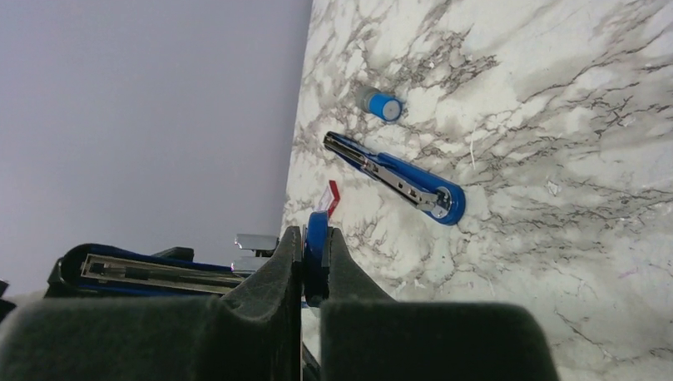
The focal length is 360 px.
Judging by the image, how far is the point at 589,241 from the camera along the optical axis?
214mm

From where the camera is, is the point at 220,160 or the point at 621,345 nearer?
the point at 621,345

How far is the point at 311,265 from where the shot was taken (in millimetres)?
100

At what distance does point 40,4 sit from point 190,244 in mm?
513

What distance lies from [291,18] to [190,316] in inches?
35.36

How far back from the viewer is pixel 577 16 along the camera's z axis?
23.8 centimetres

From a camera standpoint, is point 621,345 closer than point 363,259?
Yes

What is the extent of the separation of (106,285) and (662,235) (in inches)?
13.61

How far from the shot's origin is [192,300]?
34 mm

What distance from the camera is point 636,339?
0.187 meters

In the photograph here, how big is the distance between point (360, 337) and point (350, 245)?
45.9 centimetres

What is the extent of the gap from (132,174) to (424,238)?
23.84 inches

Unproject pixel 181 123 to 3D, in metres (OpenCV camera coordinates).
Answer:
(-0.319, -0.138, 0.737)

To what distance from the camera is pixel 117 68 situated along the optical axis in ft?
2.250

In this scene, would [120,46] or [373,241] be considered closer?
[373,241]

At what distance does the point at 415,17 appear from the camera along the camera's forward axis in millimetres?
413

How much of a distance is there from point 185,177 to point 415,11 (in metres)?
0.551

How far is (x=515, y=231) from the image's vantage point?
0.261m

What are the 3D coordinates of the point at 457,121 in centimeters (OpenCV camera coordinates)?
(11.0, -6.3, 33.0)

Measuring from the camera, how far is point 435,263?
0.333 meters

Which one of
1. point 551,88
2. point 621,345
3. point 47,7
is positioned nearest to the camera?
point 621,345

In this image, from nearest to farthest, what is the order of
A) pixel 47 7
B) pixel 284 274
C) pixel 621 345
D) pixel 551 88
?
pixel 284 274 < pixel 621 345 < pixel 551 88 < pixel 47 7

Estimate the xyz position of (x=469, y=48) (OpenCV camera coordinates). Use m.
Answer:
(0.121, -0.129, 0.328)
